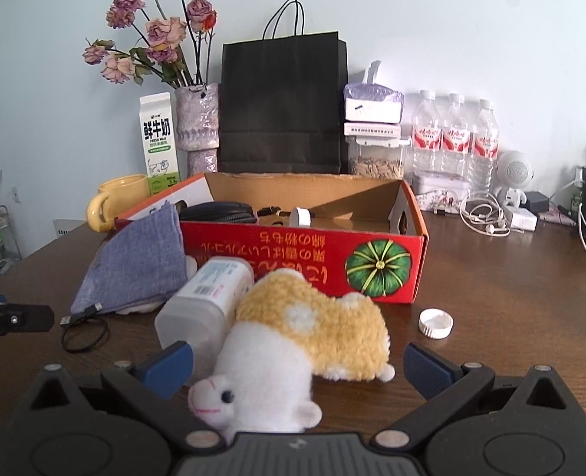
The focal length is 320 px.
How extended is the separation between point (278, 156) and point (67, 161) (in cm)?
89.9

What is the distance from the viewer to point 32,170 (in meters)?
1.073

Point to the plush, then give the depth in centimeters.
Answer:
(298, 346), 17.0 centimeters

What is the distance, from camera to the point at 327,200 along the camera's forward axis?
0.497 m

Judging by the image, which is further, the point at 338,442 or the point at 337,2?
the point at 337,2

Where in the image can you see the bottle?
(207, 297)

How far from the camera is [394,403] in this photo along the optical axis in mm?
187

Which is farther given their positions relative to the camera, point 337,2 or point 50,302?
point 337,2

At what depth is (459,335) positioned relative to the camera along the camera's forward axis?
0.245 metres

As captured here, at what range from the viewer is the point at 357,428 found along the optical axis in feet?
0.559

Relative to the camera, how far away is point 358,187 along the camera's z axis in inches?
18.85

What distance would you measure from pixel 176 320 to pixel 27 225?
1688 millimetres

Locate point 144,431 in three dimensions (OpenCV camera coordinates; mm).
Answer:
(-30, 38, 51)

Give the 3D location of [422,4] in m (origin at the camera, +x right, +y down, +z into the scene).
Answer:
(0.266, -0.504, 0.511)

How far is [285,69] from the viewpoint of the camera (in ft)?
1.869

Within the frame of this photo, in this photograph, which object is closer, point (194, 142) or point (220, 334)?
point (220, 334)

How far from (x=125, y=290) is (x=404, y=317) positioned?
267 mm

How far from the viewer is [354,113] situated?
1.742 feet

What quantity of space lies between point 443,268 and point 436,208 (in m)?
0.223
